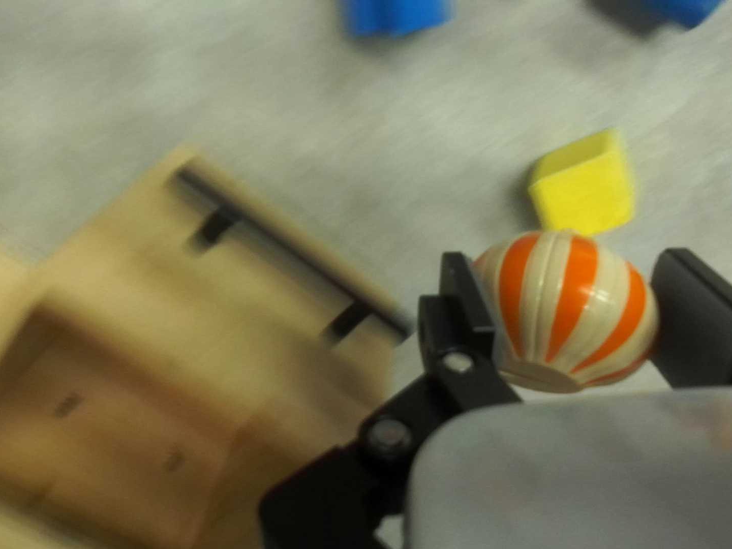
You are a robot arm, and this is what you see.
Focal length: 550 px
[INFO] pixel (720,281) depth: 13.3 centimeters
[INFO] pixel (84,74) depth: 28.8 centimeters
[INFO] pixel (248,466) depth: 36.2 centimeters
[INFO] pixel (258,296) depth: 25.5 centimeters
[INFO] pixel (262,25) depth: 26.3 centimeters
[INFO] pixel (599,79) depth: 25.7 centimeters
